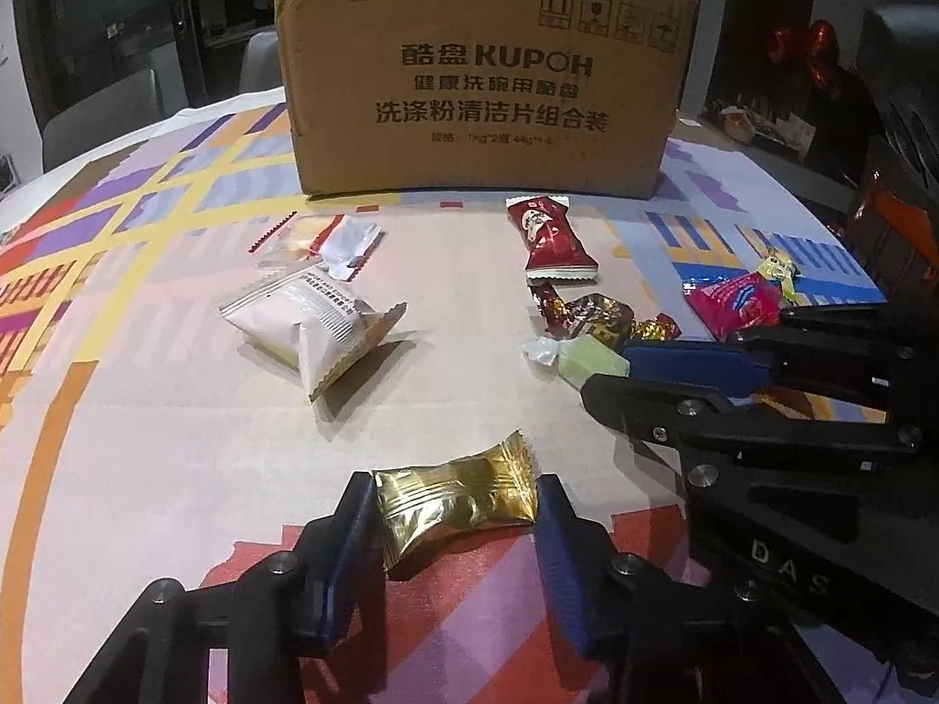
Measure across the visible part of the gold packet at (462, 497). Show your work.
Physical size ≈ 4.5 cm
Opposite edges: (383, 520), (534, 477)
Apparent size = √((534 - 383)² + (520 - 477)²) = 157 px
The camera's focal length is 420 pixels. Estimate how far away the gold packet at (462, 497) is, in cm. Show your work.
Distance = focal length · physical size / apparent size = 420 · 4.5 / 157 = 12.0 cm
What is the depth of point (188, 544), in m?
0.110
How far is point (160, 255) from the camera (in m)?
0.210
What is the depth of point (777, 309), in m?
0.131
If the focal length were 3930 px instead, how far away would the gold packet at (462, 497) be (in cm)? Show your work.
Distance = focal length · physical size / apparent size = 3930 · 4.5 / 157 = 112.6 cm
